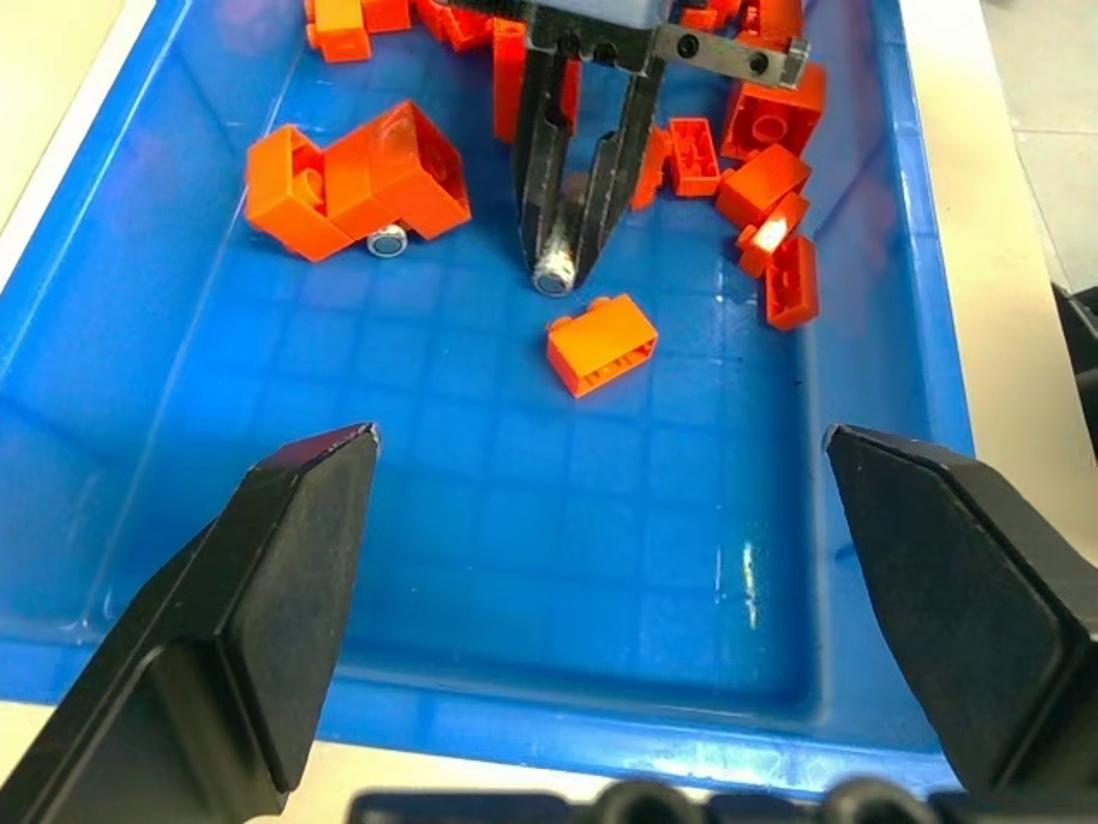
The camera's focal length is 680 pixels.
The true width of the orange block at (608, 342) is 23 millimetres.
In the real world, the longest dimension of the orange block at (608, 342) is about 32 millimetres.
The depth of the orange block at (608, 342) is 206 millimetres.
